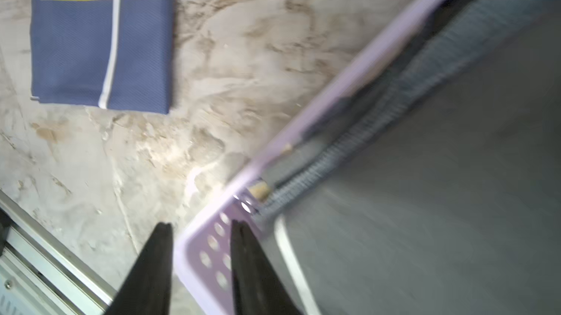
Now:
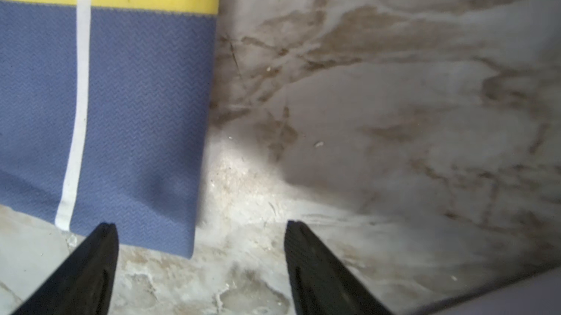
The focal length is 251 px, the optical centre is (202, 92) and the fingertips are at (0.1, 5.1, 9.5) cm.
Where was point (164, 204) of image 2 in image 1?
[154, 81]
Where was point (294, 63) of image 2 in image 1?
[209, 9]
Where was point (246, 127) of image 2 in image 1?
[192, 44]
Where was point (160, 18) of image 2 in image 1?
out of view
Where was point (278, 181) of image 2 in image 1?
[210, 70]
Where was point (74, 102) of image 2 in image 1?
[111, 40]
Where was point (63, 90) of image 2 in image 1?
[105, 39]
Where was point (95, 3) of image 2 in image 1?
out of view
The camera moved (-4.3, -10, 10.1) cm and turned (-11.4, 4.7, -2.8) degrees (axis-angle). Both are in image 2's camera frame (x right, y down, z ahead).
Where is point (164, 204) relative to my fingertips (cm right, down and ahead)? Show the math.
Match in image 1: (154, 81)
Lens distortion: small
With the camera's turn undone = (154, 81) rotated by (11.4, -4.7, 2.8) degrees = (132, 26)
Shift in y = 26 - 204 = -178 px
Pixels from centre = 26 - 92 = -66 px
Depth = (focal length * move down - pixels from centre * move ahead) / shift = (251 * (-10) - (-66) * 10.1) / (-178) = (-2510 - (-666.6)) / (-178) = -1843.4 / (-178) = 10.4 cm
Right of the camera ~ -1.6 cm
Down from the camera ~ 4.3 cm
Offset = (right, down, depth) - fingertips = (-1.6, 4.3, 10.4) - (0.1, 5.1, 9.5) = (-1.7, -0.8, 0.9) cm
Would the fingertips close on that exact spot? maybe
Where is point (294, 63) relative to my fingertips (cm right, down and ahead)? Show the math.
Match in image 1: (209, 9)
Lens distortion: small
With the camera's turn undone = (209, 9) rotated by (11.4, -4.7, 2.8) degrees = (194, -51)
Shift in y = -51 - 63 = -114 px
Pixels from centre = -51 - 92 = -143 px
Depth = (focal length * move down - pixels from centre * move ahead) / shift = (251 * (-10) - (-143) * 10.1) / (-114) = (-2510 - (-1444.3)) / (-114) = -1065.7 / (-114) = 9.3 cm
Right of the camera = (x - centre x) * depth / focal length = (294 - 202) * 9.3 / 251 = 3.4 cm
Down from the camera = (y - centre y) * depth / focal length = (63 - 92) * 9.3 / 251 = -1.1 cm
Offset = (right, down, depth) - fingertips = (3.4, -1.1, 9.3) - (0.1, 5.1, 9.5) = (3.3, -6.2, -0.2) cm
Would the fingertips close on that exact spot? no
